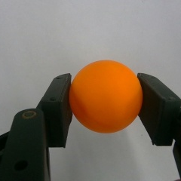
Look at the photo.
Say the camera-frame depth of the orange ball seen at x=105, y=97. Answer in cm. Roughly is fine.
The camera is 9 centimeters from the orange ball seen at x=105, y=97.

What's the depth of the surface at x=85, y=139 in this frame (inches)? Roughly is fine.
Estimated at 6 inches.

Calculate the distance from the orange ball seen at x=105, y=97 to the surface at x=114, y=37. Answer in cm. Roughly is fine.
Approximately 10 centimeters.

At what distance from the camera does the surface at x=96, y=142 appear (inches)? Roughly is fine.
That's 6 inches.

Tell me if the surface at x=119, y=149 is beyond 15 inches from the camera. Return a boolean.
false

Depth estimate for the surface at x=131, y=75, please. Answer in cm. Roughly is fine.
9 centimeters or so.

